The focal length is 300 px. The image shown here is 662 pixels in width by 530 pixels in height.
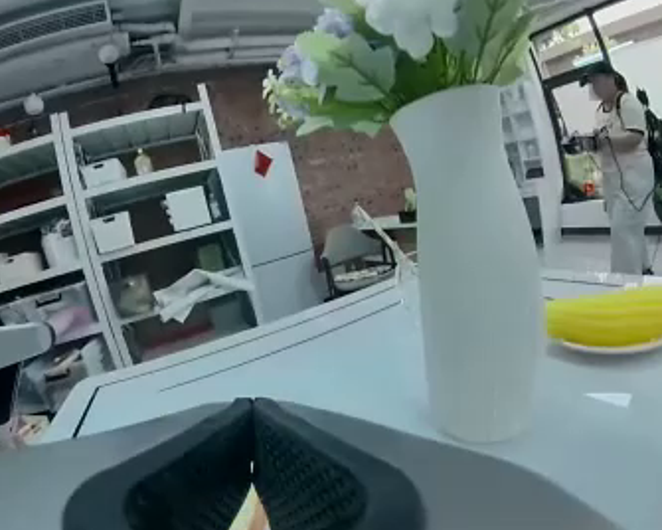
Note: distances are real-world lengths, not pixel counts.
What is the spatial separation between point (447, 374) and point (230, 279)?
187.0 cm

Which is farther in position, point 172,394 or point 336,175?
point 336,175

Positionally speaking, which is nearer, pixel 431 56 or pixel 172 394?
pixel 431 56

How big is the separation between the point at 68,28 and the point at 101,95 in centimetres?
75.8

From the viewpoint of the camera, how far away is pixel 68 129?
1281 mm

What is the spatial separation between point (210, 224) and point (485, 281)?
193.0 cm

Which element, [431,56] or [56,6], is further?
[56,6]

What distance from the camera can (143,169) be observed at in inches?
64.47

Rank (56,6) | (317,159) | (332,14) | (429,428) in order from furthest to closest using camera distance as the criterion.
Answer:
(317,159) → (56,6) → (429,428) → (332,14)

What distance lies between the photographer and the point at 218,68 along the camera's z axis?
2.360m

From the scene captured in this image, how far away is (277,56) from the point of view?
8.032 feet

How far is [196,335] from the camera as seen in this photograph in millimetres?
2294

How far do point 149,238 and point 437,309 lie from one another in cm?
238.8

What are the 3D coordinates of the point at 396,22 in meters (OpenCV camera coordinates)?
(0.038, -0.115, 0.124)

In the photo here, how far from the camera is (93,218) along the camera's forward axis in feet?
5.264

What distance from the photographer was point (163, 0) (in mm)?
1592

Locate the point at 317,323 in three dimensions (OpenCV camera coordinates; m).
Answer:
(-0.023, 0.103, 0.528)

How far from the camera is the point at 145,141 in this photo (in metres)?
1.954

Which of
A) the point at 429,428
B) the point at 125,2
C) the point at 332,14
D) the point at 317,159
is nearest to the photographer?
the point at 332,14

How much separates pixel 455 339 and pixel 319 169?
296.8 centimetres

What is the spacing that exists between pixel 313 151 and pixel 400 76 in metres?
2.949

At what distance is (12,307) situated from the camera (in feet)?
3.676

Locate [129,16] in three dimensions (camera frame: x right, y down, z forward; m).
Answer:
(-1.478, -2.019, 1.578)
